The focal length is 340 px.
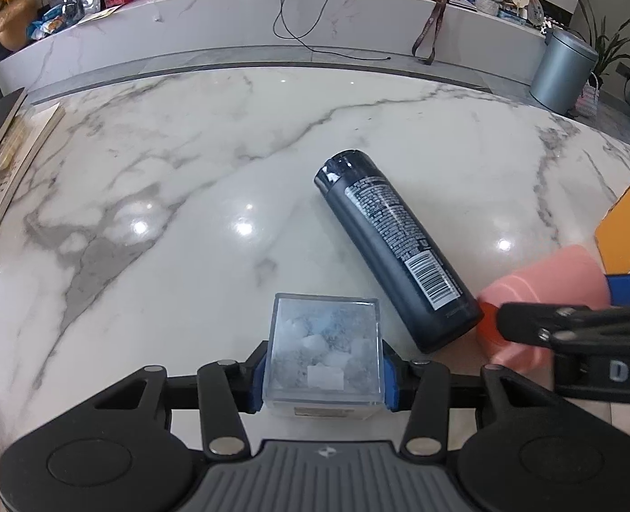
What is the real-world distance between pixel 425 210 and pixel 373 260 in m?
0.072

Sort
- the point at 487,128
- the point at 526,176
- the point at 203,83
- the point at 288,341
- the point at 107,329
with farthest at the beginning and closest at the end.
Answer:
1. the point at 203,83
2. the point at 487,128
3. the point at 526,176
4. the point at 107,329
5. the point at 288,341

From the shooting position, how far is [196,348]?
168 millimetres

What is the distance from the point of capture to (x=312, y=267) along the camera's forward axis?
19.8cm

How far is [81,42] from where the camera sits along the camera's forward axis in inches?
44.48

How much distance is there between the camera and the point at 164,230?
0.210 meters

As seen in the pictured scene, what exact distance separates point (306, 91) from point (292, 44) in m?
1.238

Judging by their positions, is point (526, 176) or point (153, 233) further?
point (526, 176)

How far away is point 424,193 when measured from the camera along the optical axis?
23.6 cm

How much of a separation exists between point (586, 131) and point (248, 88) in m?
0.456

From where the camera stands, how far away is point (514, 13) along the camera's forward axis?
107.7 cm

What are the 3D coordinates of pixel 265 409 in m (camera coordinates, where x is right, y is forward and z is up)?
(-0.025, 0.152, -0.075)

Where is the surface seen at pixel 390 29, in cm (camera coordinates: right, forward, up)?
(31.5, 119.0, 99.0)

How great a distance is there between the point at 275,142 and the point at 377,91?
138 millimetres

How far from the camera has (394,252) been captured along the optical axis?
0.172 metres

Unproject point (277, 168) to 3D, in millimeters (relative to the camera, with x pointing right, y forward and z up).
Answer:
(-28, 245, 65)

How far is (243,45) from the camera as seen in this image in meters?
1.278

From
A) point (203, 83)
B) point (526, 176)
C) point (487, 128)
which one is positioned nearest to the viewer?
point (526, 176)

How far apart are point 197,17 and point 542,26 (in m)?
1.644

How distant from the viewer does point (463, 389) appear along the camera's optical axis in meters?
0.084

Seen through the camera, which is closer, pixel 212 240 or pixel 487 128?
pixel 212 240

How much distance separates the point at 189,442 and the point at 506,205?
270 millimetres
